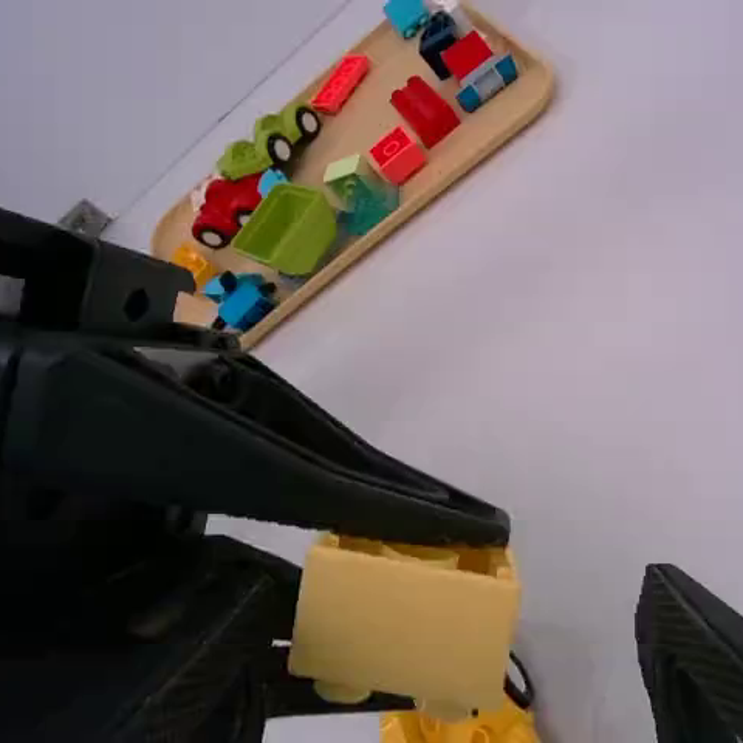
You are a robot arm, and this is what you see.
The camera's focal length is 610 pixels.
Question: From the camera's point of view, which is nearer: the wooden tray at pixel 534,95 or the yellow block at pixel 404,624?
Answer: The closer one is the yellow block.

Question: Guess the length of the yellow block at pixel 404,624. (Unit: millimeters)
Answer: close to 32 millimeters

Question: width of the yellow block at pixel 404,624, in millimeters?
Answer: Roughly 23 millimeters.

